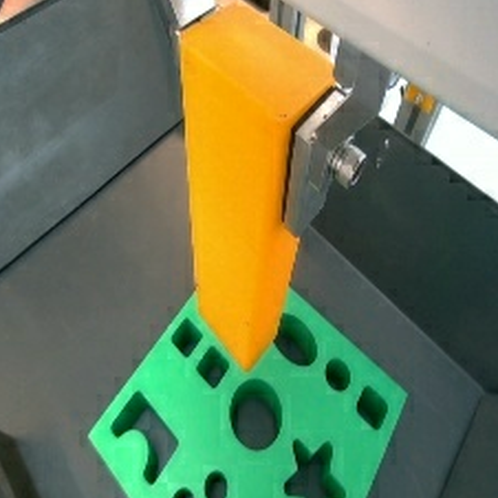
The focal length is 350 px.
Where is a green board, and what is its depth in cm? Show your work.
Location: (305, 432)
Opposite edges: (111, 404), (402, 404)
Apparent size = 402 - 111 = 291 px
True size ≈ 29.5 cm
Depth = focal length × true size / apparent size = 350 × 29.5 / 291 = 35.5 cm
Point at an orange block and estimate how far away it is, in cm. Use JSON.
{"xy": [247, 84], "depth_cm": 10.7}
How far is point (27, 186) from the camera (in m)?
0.488
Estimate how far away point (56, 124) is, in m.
0.506
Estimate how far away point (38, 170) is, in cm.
49.5
